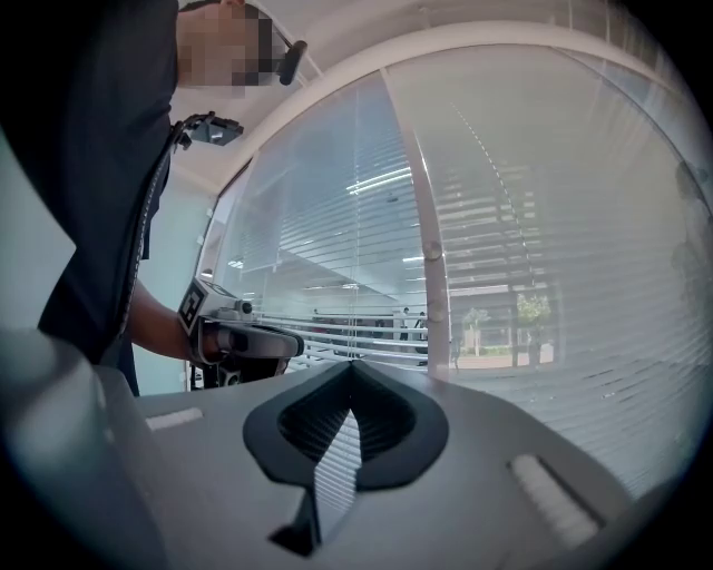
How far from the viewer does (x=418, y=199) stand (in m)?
0.30

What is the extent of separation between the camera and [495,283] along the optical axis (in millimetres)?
211

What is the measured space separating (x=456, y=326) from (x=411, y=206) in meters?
0.24

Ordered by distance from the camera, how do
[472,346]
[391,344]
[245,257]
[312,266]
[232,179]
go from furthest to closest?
[232,179], [245,257], [312,266], [391,344], [472,346]

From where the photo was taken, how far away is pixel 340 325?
0.35 meters

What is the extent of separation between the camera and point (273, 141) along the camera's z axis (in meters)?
0.93

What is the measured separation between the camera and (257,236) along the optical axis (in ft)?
2.08

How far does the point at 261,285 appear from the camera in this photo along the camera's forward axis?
1.766 feet

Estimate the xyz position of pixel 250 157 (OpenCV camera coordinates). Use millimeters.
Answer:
(-875, -1035, 1089)

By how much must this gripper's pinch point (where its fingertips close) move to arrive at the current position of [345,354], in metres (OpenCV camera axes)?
(-0.011, 0.104, 0.230)

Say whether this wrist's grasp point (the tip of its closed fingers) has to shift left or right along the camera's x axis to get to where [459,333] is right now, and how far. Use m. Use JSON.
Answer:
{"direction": "right", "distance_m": 0.166}

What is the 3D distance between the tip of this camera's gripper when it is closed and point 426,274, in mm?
212

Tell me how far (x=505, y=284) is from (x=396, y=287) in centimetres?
18.1

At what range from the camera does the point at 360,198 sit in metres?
0.40

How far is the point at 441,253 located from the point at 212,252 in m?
1.92

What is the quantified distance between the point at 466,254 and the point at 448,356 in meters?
0.16

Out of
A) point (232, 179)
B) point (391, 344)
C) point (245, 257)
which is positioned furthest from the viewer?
point (232, 179)

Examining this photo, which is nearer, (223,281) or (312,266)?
(312,266)

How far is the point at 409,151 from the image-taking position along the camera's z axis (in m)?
0.34

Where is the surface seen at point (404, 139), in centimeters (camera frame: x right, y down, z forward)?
(13.2, -36.8, 35.3)

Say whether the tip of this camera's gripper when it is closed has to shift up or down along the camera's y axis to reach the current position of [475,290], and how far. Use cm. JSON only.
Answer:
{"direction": "up", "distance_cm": 3.8}

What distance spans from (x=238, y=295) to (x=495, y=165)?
89.3cm

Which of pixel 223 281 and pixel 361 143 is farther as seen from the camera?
pixel 223 281

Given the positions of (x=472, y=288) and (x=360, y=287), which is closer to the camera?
(x=472, y=288)

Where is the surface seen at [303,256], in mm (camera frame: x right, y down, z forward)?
(-143, -68, 461)

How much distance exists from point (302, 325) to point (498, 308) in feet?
1.34

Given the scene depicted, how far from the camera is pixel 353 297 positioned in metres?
0.35
